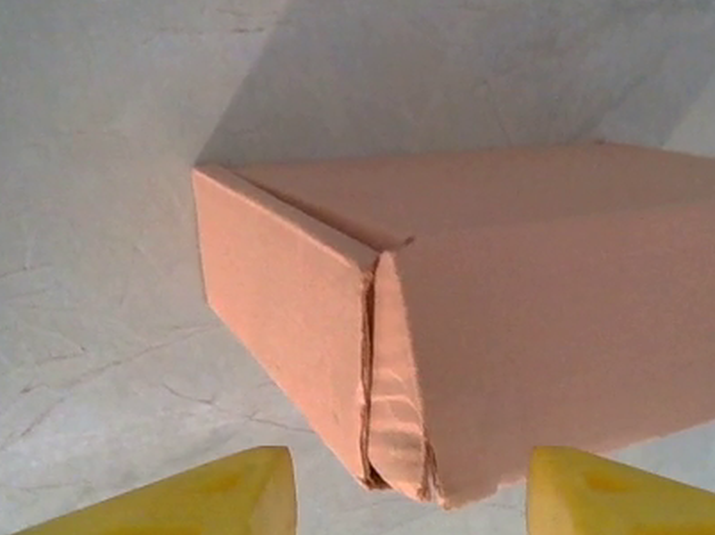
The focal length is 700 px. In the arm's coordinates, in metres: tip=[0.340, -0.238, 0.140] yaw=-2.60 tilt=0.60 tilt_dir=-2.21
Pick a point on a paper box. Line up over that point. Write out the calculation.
Paper box: pixel (464, 311)
Going straight down, the gripper lands at: (317, 397)
Gap right in the picture ≈ 0.017 m
Gap up in the picture ≈ 0.017 m
Picture right, in the arm's axes = (cos(yaw), sin(yaw)) = (cos(-2.60), sin(-2.60)) = (-0.857, -0.516)
Picture up, in the arm's axes = (-sin(yaw), cos(yaw)) = (0.516, -0.857)
Move = gap right * picture right + gap up * picture up = 0.017 * (-0.857, -0.516) + 0.017 * (0.516, -0.857) = (-0.006, -0.023) m
Goal = tip + move = (0.340, -0.238) + (-0.006, -0.023) = (0.334, -0.261) m
Distance to move = sqrt((-0.006)^2 + (-0.023)^2) = 0.024 m
Lined up already (within 0.02 m)? 0.024 >= 0.02, so no
